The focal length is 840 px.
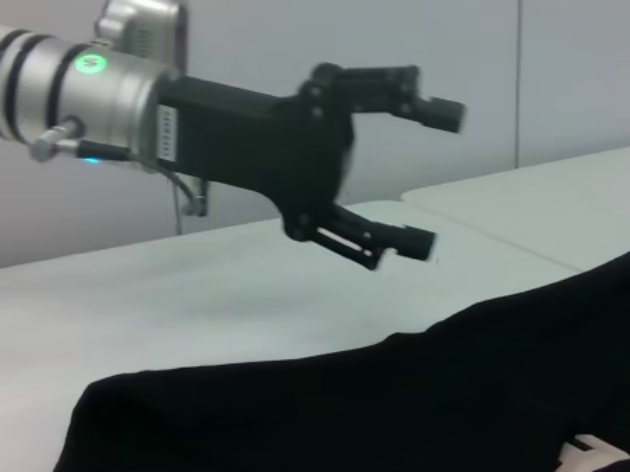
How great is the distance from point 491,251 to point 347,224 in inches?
9.79

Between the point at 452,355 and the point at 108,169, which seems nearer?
the point at 452,355

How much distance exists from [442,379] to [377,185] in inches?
18.70

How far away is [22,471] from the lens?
43.3cm

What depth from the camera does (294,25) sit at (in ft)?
2.789

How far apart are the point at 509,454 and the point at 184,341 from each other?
248 mm

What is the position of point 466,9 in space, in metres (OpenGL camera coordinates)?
(0.163, 0.245, -0.907)

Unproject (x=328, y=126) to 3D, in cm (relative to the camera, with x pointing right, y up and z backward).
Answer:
(0.7, 6.0, -45.8)

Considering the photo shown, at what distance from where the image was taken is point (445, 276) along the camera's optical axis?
64.5 cm

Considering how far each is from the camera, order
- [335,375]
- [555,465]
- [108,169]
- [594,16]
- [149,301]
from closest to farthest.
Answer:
[555,465], [335,375], [149,301], [108,169], [594,16]

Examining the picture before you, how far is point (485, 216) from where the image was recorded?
78.8cm

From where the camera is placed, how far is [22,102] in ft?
1.571

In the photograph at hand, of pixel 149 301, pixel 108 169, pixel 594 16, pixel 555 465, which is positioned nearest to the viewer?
pixel 555 465

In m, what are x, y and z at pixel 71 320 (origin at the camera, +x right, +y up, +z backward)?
(-0.174, -0.061, -0.620)

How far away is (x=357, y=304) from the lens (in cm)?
60.6

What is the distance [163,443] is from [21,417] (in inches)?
4.19

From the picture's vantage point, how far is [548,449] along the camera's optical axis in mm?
398

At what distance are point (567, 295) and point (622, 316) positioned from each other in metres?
0.046

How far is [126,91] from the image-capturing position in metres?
0.473

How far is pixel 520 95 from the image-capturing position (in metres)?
0.959

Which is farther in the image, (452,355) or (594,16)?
(594,16)

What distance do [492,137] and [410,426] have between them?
1.956 ft

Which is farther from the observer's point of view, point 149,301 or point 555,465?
point 149,301
